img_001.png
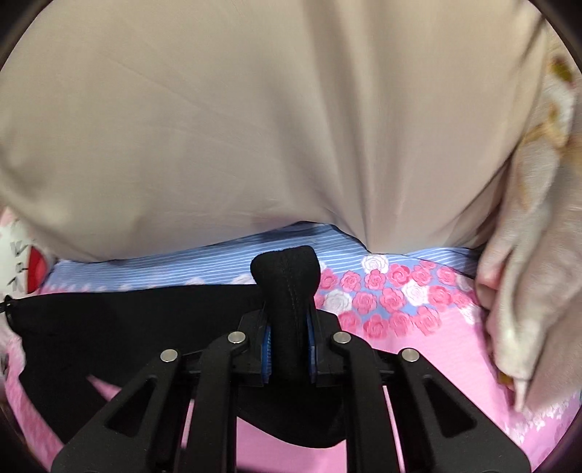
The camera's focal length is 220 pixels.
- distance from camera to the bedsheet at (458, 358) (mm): 196
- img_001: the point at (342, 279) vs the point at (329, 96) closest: point at (329, 96)
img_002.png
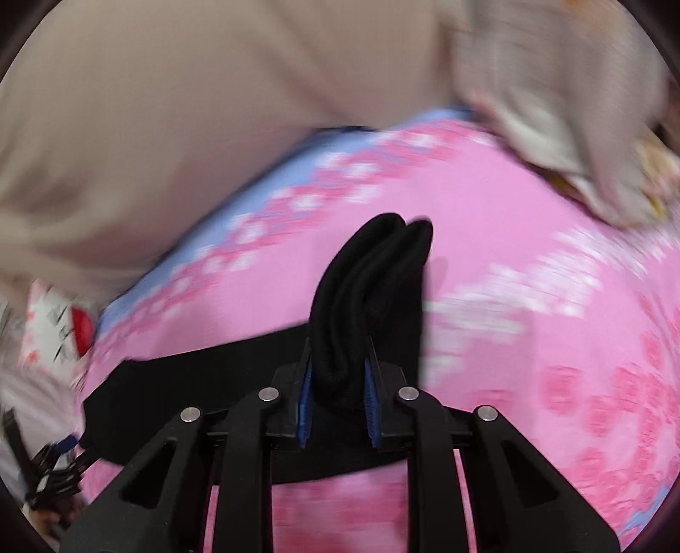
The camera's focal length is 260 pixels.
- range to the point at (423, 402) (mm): 70
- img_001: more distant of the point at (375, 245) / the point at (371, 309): point at (375, 245)
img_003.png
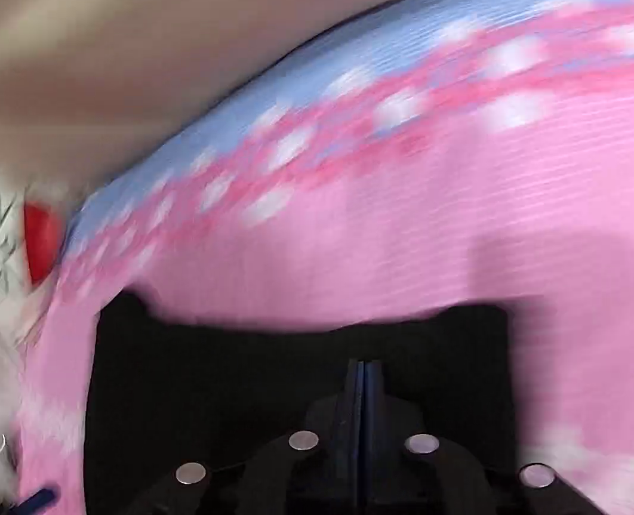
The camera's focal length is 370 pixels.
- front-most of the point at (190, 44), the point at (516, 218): point at (516, 218)
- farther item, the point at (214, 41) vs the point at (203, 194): point at (203, 194)
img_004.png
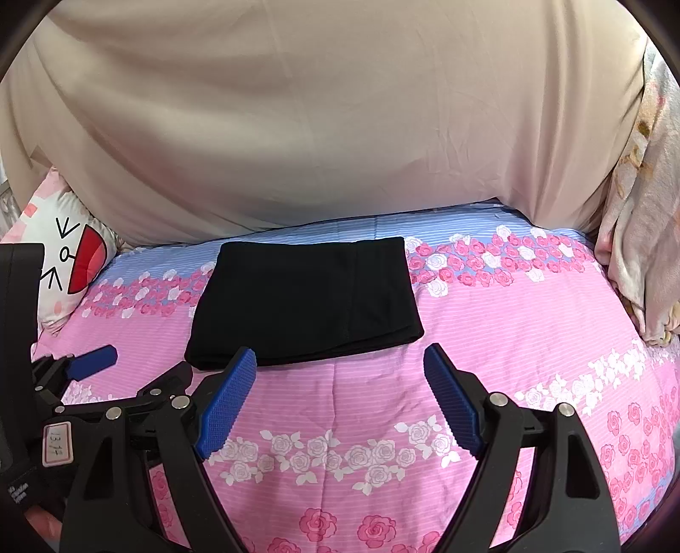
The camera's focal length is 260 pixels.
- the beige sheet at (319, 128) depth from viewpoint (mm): 296
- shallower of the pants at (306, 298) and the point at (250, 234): pants at (306, 298)
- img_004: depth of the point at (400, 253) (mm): 353
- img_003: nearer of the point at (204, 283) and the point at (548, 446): point at (548, 446)
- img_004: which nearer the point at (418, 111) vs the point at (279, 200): point at (418, 111)
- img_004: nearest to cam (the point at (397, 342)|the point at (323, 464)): point at (323, 464)
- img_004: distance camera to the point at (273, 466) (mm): 215
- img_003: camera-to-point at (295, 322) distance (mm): 217
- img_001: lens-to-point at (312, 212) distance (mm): 307
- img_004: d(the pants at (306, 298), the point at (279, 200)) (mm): 175
